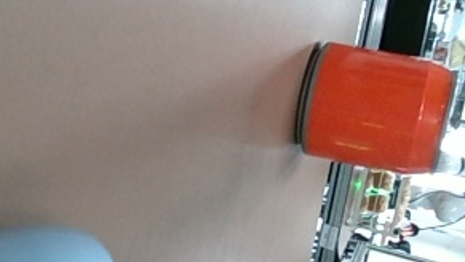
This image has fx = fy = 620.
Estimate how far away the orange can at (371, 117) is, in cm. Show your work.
Actual size ≈ 17.5 cm
Edges: (362, 166), (384, 51)
Apparent size = √((384 - 362)² + (166 - 51)²) = 117 px
Distance from the camera = focal length · actual size / apparent size = 620 · 17.5 / 117 = 92.7 cm
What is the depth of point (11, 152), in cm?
29.1
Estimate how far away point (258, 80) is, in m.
0.685
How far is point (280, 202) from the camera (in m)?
0.963
